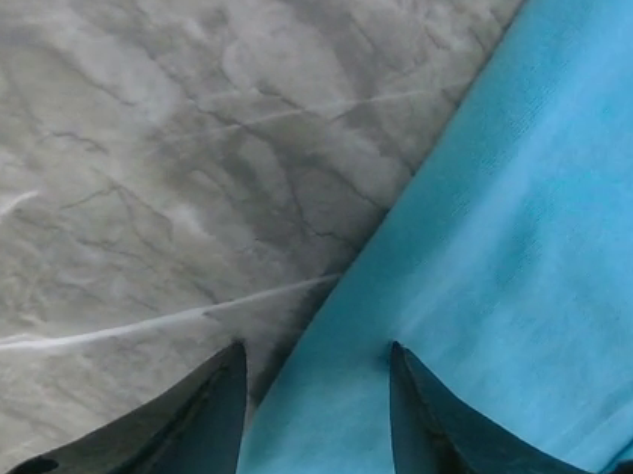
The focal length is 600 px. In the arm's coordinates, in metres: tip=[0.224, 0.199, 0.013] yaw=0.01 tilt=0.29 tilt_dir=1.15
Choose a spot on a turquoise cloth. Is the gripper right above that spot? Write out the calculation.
Turquoise cloth: pixel (591, 255)
Going straight down, the gripper lands at: (314, 356)
Offset right in the picture ≈ 0.067 m
Offset up in the picture ≈ 0.024 m
Picture right, in the arm's axes = (cos(yaw), sin(yaw)) = (cos(0.01), sin(0.01)) = (1.000, 0.010)
Picture up, in the arm's axes = (-sin(yaw), cos(yaw)) = (-0.010, 1.000)
Move = offset right × picture right + offset up × picture up = 0.067 × (1.000, 0.010) + 0.024 × (-0.010, 1.000) = (0.067, 0.025) m
Goal = tip + move = (0.224, 0.199) + (0.067, 0.025) = (0.291, 0.224) m
Length of the move = √(0.067² + 0.025²) = 0.072 m
Lined up (within 0.02 m)? 0.072 ≥ 0.02, so no
